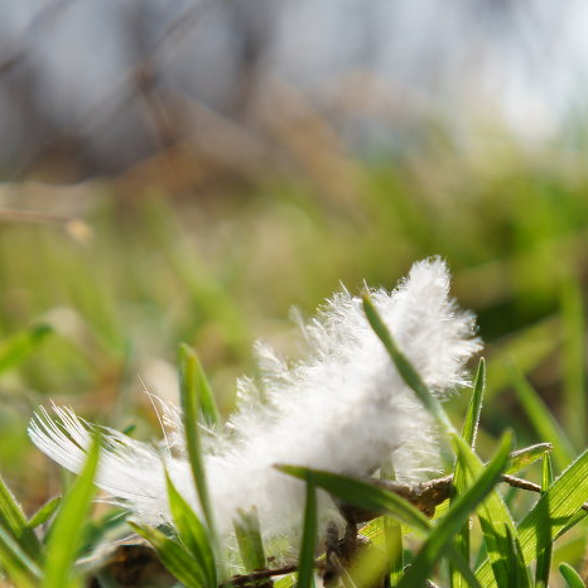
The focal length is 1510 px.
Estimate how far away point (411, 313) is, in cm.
15.2
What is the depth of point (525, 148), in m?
0.456
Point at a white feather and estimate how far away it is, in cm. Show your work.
Pixel: (297, 417)
Edges: (109, 495), (476, 337)
Apparent span = sqrt((476 - 109)**2 + (495 - 337)**2) = 400 px
True span ~ 4.1 cm
Distance from the camera = focal length * true span / apparent span = 1510 * 4.1 / 400 = 15.5 cm
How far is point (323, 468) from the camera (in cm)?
15.0
